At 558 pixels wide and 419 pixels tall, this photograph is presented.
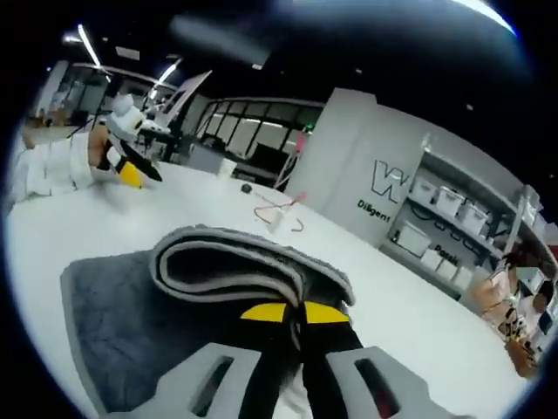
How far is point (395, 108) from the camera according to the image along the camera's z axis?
83.99 inches

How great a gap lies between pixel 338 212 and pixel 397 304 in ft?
7.62

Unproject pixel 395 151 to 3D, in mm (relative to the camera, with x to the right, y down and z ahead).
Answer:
(1528, -933, 2192)

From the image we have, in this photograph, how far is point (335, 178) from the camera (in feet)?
8.44

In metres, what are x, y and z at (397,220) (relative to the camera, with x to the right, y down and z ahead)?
(1.453, 0.046, 2.158)

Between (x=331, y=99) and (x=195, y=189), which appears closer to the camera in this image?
(x=195, y=189)

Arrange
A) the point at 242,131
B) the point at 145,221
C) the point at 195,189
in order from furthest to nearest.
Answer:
1. the point at 242,131
2. the point at 195,189
3. the point at 145,221

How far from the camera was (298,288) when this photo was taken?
0.11 metres

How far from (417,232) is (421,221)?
423 millimetres

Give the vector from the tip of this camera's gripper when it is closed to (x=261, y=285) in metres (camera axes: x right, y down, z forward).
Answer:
(-0.027, -0.015, -0.024)

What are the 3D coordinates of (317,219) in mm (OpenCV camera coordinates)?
(144, 12, 885)

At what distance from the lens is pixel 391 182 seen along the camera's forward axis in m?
2.24

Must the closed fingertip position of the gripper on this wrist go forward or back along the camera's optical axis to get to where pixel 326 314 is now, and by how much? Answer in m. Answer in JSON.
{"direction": "back", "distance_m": 0.038}

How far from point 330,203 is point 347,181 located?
423mm

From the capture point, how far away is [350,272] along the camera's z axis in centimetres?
42.2

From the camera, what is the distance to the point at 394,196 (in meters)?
2.21

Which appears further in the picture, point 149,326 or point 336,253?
point 336,253

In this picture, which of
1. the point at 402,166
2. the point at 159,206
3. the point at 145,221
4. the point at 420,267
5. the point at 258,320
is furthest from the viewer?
the point at 402,166

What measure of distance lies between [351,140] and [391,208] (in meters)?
1.12

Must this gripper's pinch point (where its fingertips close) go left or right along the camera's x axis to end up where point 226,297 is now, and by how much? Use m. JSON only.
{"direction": "left", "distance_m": 0.049}

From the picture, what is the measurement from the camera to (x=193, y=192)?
46.5 cm

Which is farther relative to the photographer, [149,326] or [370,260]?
[370,260]

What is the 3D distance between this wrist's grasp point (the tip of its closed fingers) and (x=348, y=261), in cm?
41.5

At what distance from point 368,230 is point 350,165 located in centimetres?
96.0

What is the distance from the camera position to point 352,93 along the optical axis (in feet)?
7.93

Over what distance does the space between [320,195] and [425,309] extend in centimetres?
238.5

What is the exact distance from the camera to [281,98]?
11.663 ft
